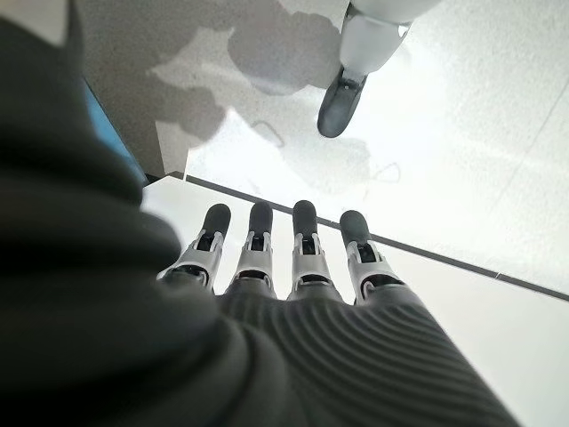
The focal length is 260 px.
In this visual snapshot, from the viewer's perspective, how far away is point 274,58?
53.2 centimetres

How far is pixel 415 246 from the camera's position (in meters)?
0.62

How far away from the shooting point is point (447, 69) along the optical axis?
49.7 cm

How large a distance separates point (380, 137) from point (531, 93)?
0.27 metres

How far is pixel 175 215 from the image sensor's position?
450 mm

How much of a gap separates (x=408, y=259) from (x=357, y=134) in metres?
0.27

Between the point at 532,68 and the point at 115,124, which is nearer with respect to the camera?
the point at 532,68

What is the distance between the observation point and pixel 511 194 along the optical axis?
0.55 m

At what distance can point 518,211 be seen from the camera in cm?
55.9

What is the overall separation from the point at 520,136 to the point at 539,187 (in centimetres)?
11.7

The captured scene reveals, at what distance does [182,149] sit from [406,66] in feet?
1.64

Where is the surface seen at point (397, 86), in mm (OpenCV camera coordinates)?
(265, -251, 519)

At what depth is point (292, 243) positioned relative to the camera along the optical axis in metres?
0.47

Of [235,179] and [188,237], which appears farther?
[235,179]

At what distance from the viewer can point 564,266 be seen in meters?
0.58

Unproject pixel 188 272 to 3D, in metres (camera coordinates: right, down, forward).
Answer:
(-0.027, 0.021, 0.098)

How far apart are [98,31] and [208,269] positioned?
71.3cm

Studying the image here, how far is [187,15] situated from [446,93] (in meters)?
0.53

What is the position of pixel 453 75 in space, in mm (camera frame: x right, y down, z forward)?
(361, -264, 498)

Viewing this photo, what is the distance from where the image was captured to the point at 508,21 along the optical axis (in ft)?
1.49
